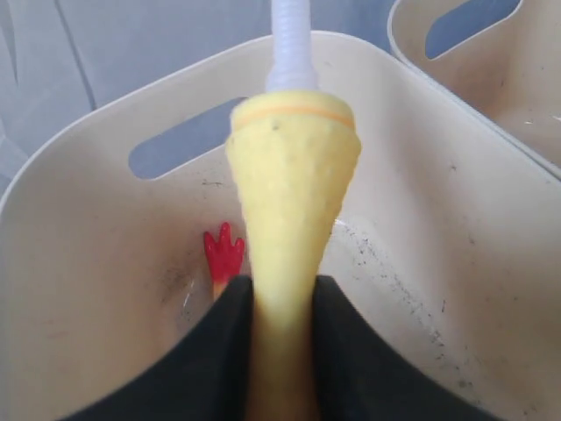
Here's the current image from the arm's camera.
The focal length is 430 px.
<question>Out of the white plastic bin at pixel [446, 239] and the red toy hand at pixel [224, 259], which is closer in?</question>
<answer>The white plastic bin</answer>
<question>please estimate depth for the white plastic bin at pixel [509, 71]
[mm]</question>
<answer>Approx. 302 mm</answer>
